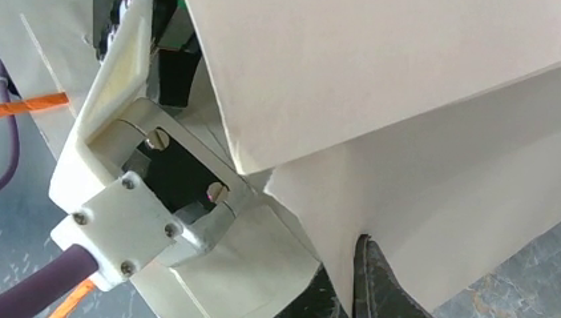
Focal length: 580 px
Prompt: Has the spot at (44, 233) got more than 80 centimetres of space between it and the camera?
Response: No.

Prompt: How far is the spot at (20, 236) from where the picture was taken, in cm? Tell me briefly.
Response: Looking through the camera, the spot at (20, 236) is about 55.8 centimetres away.

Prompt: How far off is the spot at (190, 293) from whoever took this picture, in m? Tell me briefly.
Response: The camera sees the spot at (190, 293) at a depth of 0.209 metres.

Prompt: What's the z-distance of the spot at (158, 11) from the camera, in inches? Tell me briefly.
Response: The camera is separated from the spot at (158, 11) by 6.5 inches.

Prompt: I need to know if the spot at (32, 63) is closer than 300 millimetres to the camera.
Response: Yes.

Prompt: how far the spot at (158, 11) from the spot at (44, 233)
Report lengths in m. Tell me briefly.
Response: distance from the spot at (158, 11) to the spot at (44, 233) is roughly 0.426 metres

